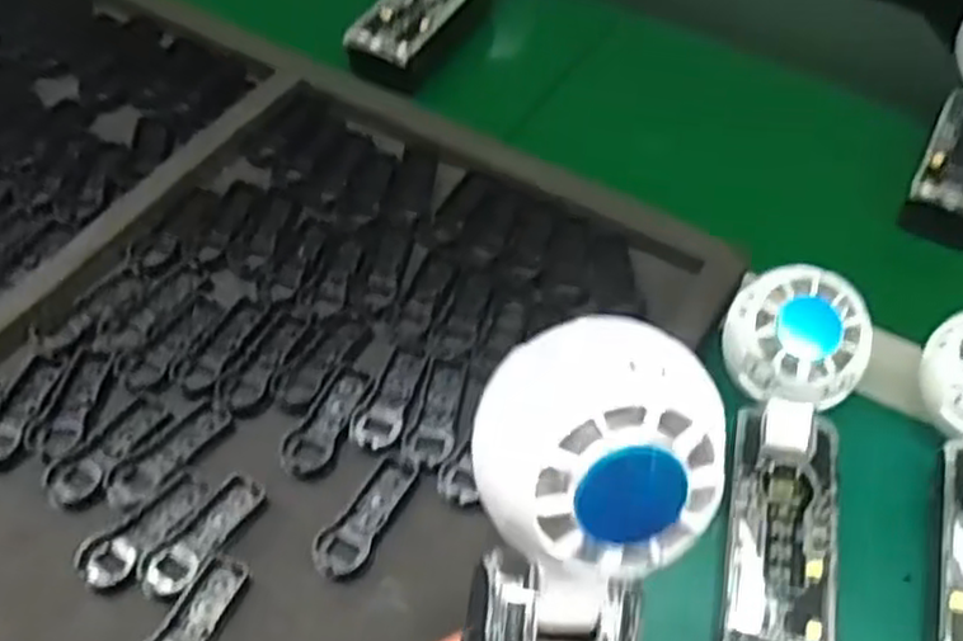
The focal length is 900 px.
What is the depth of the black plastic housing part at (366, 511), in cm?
37.0
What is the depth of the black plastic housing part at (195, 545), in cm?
36.1
